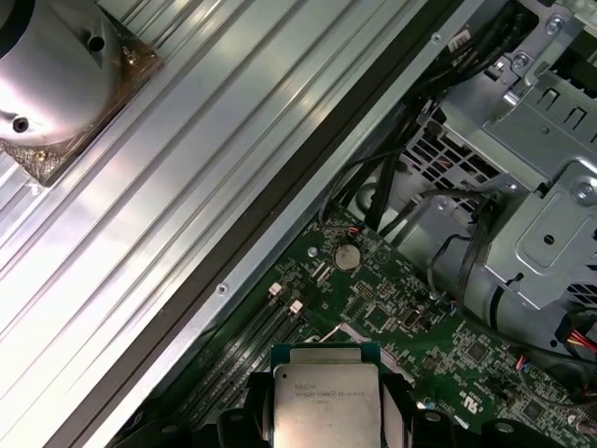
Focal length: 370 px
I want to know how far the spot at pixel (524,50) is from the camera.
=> ~19.2 centimeters
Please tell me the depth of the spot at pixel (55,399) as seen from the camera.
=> ~30.6 centimeters
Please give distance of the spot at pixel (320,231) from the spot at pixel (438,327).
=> ~11.8 centimeters
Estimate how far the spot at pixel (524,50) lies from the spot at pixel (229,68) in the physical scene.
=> ~23.1 centimeters
